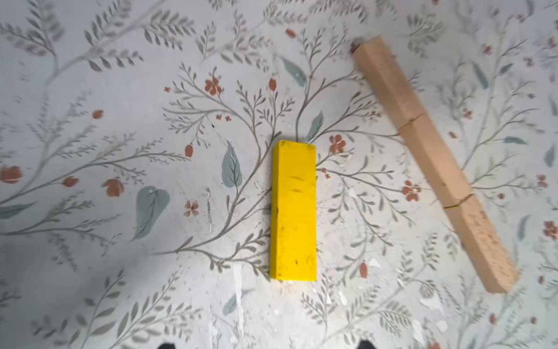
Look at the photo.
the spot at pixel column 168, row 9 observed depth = 0.227 metres
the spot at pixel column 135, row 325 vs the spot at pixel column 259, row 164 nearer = the spot at pixel column 135, row 325
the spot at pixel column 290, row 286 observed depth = 0.210 metres
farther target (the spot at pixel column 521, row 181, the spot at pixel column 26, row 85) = the spot at pixel column 521, row 181
